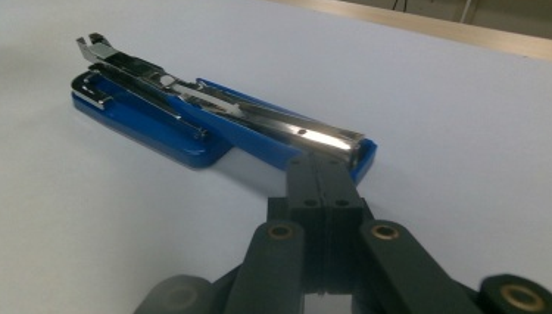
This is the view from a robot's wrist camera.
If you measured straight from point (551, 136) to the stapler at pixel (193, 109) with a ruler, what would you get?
21.1cm
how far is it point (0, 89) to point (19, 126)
6.4cm
